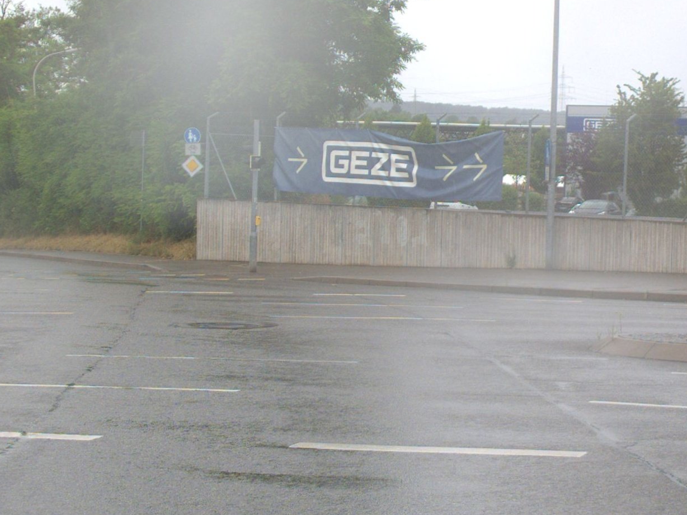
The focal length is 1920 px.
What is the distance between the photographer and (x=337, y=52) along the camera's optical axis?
160ft

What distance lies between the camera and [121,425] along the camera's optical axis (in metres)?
13.0

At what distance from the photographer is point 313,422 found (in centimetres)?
1320

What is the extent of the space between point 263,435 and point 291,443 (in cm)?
33

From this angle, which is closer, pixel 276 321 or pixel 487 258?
pixel 276 321

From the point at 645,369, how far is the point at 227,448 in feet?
23.4

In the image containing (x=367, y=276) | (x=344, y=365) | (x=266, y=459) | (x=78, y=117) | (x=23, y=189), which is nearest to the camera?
(x=266, y=459)

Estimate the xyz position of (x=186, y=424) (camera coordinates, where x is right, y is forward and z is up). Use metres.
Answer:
(-1.07, 13.12, -1.13)

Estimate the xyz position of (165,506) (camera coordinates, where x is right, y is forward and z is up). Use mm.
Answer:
(-880, 9518, -1221)

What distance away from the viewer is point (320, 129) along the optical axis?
147ft

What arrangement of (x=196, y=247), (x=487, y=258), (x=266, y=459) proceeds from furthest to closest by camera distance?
1. (x=196, y=247)
2. (x=487, y=258)
3. (x=266, y=459)

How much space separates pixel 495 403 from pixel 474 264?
26.9m

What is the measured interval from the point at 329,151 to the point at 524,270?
25.1ft

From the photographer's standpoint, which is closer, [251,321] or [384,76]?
[251,321]

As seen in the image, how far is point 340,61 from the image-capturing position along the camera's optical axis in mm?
50857

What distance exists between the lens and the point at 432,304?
29.0 meters

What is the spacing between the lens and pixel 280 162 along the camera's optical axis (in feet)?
161

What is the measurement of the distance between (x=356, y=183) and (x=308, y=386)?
28.1 meters

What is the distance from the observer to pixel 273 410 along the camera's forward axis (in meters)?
13.9

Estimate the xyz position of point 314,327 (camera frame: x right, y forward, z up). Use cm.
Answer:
(-36, 2352, -85)

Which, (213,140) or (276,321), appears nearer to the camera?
(276,321)

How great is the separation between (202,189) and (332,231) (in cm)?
672

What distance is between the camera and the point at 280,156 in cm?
4939
